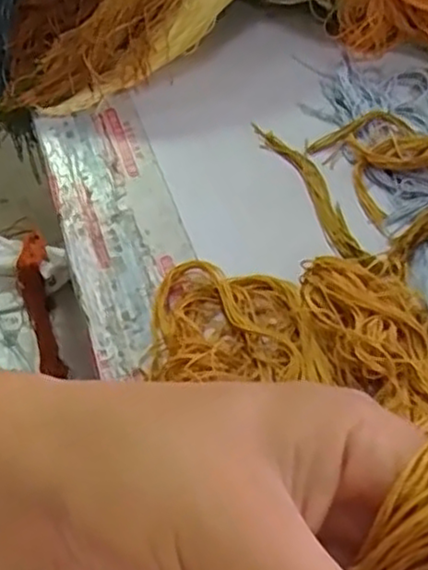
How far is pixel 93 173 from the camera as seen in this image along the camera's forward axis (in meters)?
0.51

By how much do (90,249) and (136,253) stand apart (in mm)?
32

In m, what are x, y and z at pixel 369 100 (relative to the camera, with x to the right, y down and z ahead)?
(0.122, -0.146, 0.543)

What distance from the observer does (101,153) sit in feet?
1.71

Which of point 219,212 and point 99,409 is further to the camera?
point 219,212

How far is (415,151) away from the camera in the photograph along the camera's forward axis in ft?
1.62

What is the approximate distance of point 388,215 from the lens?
1.599ft

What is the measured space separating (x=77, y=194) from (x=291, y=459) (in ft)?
1.19

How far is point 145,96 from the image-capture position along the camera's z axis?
561mm

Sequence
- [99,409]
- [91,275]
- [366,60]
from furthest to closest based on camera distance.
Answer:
[366,60], [91,275], [99,409]

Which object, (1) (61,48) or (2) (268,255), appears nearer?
(2) (268,255)

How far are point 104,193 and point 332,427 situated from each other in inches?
14.05

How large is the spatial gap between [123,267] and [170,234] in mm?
42

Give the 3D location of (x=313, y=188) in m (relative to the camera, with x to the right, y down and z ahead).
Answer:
(0.071, -0.069, 0.497)

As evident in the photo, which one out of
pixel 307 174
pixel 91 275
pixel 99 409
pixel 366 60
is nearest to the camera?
pixel 99 409

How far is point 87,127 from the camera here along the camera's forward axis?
53.9cm

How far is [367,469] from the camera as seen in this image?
0.561ft

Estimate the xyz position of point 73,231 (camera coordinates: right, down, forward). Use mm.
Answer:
(-99, -38, 480)

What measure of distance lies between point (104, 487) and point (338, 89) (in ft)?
1.45

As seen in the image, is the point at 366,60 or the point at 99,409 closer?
the point at 99,409

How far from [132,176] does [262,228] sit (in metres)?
0.11

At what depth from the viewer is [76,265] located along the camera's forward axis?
46.2 centimetres

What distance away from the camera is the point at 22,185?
4.024ft
